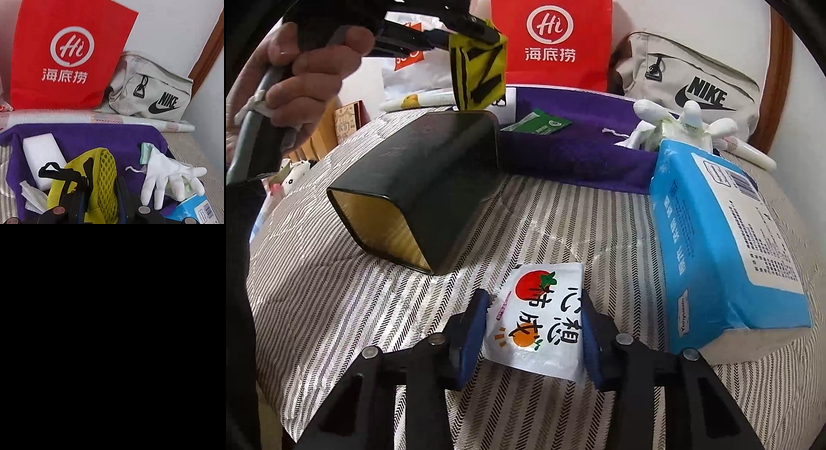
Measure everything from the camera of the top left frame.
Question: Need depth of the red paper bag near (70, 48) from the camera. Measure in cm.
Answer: 27.2 cm

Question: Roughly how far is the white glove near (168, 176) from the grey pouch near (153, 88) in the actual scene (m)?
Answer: 0.245 m

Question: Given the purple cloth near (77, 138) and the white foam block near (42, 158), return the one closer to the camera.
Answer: The white foam block

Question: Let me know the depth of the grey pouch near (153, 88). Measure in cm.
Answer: 41.6 cm

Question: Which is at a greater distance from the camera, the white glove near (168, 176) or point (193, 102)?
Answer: Point (193, 102)

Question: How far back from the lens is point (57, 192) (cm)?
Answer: 10.3 cm

